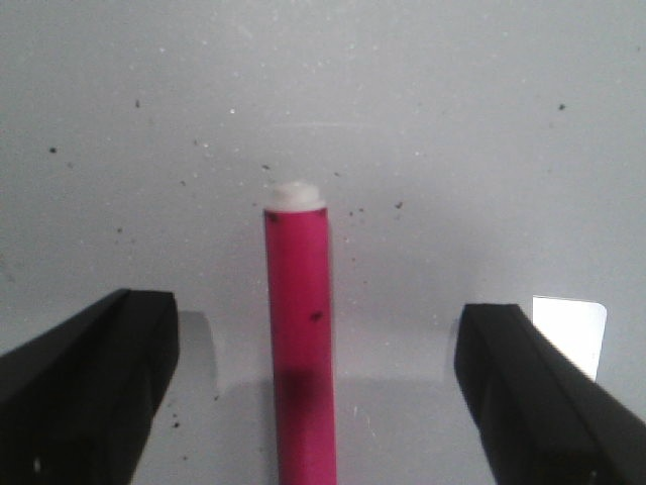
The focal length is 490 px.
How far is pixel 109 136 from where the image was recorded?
13.0 cm

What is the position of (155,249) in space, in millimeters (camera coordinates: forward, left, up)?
(133, 45, -8)

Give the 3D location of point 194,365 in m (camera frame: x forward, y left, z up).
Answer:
(0.136, 0.035, -0.040)

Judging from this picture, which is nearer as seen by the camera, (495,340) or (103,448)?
(103,448)

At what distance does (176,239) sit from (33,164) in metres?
0.042

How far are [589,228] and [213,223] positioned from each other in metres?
0.097

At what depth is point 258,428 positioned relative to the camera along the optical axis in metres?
0.137

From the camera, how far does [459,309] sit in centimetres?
13.1

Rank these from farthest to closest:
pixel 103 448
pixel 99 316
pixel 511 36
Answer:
1. pixel 511 36
2. pixel 99 316
3. pixel 103 448

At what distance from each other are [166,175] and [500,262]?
0.090 meters

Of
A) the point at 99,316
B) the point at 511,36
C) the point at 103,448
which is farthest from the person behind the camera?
the point at 511,36

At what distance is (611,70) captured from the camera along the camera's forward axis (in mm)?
123

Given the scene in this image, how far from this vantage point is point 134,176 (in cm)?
13.1

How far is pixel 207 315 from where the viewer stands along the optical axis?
0.439ft

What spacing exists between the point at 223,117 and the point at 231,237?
0.031 meters

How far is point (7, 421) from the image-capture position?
0.066 meters

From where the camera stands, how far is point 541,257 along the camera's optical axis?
0.128 metres

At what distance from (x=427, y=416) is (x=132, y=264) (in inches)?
3.51

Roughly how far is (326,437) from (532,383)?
6.2cm

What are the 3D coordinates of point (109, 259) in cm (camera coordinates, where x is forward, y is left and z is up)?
(13.4, 5.8, -1.0)

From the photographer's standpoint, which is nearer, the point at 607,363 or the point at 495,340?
the point at 495,340

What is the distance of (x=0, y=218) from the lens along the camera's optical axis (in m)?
0.134

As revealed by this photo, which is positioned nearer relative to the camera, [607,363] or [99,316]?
[99,316]
